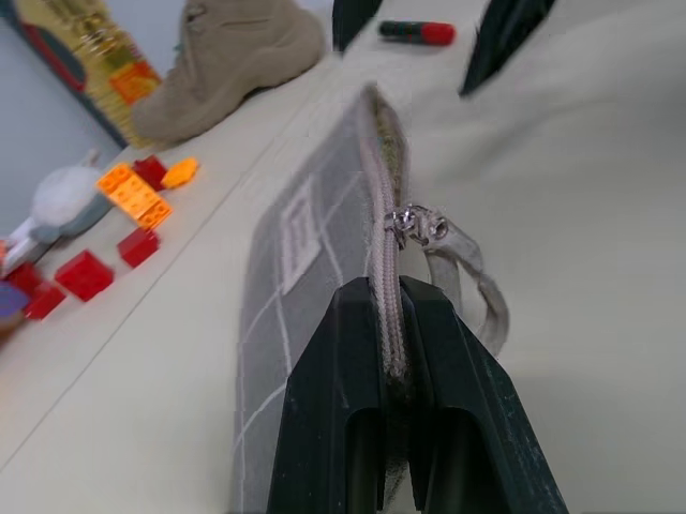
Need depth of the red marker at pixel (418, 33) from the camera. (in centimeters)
about 39.2 cm
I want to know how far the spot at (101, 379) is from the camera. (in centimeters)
about 25.8 cm
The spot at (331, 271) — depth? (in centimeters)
about 13.2 cm
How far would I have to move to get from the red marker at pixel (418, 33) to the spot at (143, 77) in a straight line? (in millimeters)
about 390 mm
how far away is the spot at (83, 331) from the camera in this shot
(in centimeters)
about 31.5 cm
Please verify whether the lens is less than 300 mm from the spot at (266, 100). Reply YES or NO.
NO
